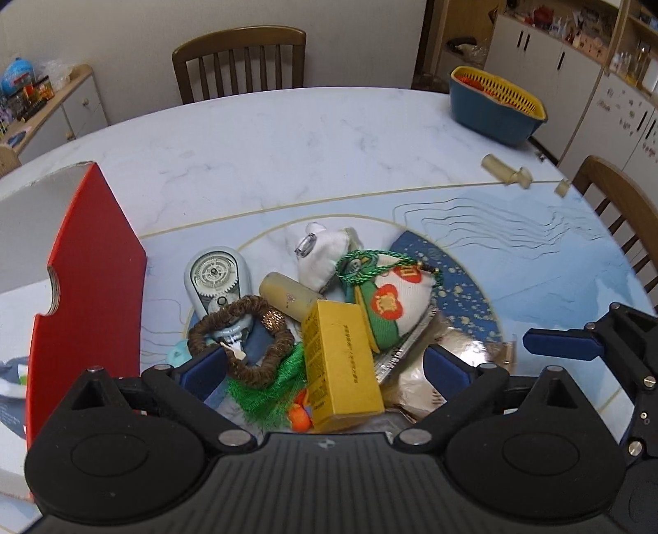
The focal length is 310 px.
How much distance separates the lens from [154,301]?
0.222 m

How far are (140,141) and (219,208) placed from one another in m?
0.227

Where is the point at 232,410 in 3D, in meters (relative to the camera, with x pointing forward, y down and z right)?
(0.179, 0.088, -0.060)

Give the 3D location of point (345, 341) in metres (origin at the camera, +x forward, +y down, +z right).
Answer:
(0.168, 0.037, 0.011)

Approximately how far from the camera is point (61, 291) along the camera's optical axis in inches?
4.51

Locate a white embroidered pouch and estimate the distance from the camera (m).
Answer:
[391, 304], 0.186 m

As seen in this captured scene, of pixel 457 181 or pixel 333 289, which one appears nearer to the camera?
pixel 333 289

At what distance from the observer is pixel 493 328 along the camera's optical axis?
22.1cm

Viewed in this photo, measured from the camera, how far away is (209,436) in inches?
2.41

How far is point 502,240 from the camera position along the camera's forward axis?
0.916ft

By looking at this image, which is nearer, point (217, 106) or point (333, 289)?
point (333, 289)

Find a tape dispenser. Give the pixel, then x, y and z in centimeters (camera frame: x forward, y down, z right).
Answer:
(214,279), at (22.1, 0.4, -8.3)

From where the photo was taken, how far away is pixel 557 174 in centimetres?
37.6

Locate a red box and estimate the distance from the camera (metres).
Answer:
(91, 284), 0.146 metres

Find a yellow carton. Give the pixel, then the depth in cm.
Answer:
(339, 362), 15.9 cm

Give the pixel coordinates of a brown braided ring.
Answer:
[243,337]

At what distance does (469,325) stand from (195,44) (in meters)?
1.048

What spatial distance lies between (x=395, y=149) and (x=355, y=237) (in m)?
0.163

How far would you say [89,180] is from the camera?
150mm

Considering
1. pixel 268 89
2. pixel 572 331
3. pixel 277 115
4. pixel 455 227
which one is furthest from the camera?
pixel 268 89

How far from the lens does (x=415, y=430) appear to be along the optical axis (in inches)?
2.39

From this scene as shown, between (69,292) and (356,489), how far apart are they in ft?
0.539
